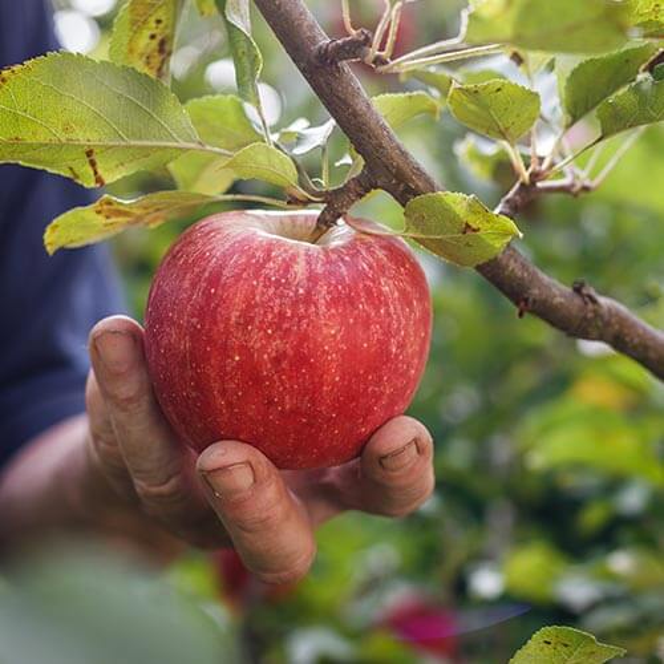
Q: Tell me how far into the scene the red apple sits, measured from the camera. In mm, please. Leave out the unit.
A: 439
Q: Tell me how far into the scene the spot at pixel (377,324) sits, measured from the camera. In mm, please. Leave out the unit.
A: 448
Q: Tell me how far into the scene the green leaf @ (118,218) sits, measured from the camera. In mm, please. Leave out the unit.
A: 473
